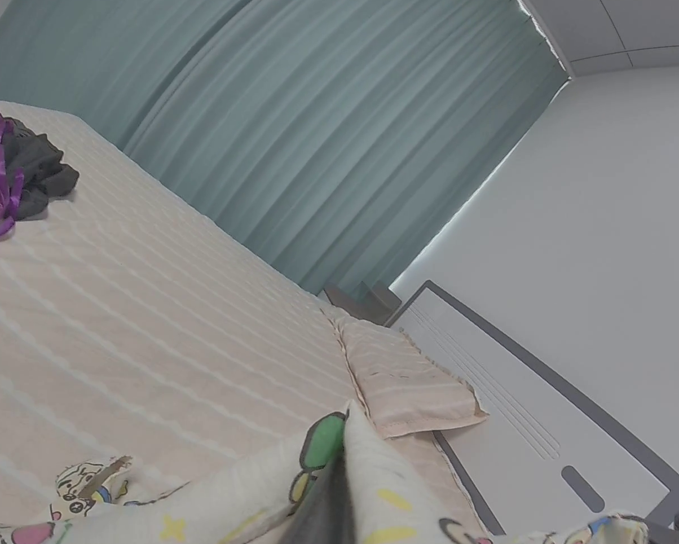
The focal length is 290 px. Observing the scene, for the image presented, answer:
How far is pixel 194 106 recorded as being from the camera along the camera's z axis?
1.358 metres

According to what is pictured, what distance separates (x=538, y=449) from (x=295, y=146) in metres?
1.691

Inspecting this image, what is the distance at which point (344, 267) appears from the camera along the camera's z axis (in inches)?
72.52

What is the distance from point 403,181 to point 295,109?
2.453 feet

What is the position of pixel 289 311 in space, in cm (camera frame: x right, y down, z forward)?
(-18.5, 14.1, 105.4)

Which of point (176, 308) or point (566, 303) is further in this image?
point (566, 303)

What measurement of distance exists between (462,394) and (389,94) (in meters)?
1.582

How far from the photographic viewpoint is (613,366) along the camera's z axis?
59.8cm

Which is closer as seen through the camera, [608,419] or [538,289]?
[608,419]

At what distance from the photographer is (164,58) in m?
1.234

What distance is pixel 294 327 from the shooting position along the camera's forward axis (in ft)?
3.130

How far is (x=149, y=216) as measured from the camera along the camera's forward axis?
0.833 meters

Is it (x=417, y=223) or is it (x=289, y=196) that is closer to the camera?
(x=289, y=196)

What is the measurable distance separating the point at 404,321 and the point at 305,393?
0.981m

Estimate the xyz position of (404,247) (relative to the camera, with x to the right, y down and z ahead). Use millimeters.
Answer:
(420, -164, 1883)

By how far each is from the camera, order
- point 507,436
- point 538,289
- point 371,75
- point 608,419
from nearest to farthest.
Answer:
1. point 608,419
2. point 507,436
3. point 538,289
4. point 371,75

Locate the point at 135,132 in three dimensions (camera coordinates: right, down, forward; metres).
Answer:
(-1.085, -0.754, 1.310)

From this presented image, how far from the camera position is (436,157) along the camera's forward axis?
171.3 centimetres

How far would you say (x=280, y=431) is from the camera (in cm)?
46.6

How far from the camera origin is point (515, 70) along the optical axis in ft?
5.252

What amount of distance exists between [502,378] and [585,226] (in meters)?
0.739

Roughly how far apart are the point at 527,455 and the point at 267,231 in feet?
5.135

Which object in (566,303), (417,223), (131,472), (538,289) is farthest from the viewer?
(417,223)
